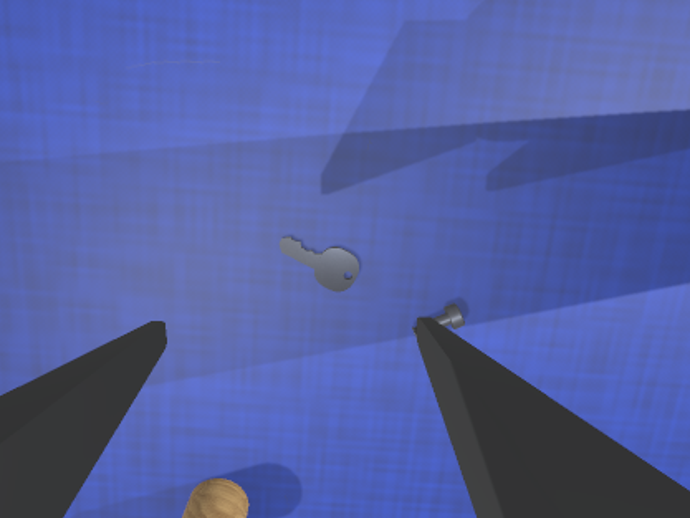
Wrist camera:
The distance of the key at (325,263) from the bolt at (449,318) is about 6.2 centimeters.
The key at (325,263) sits 21.3 centimeters from the camera.
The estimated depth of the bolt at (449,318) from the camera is 21.6 centimeters.
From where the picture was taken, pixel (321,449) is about 23.8 centimeters away.
